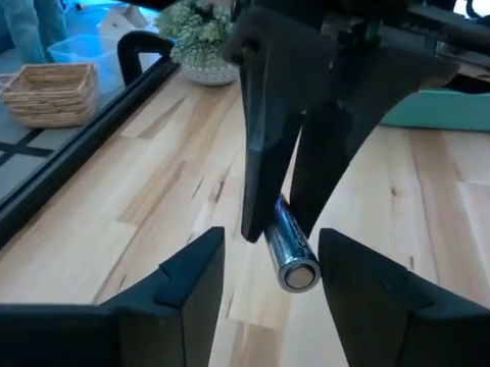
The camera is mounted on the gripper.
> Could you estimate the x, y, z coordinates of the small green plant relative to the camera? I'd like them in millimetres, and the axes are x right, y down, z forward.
(-56, -183, 370)
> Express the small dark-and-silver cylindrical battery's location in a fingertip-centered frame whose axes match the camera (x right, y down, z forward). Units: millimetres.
(6, 5, -7)
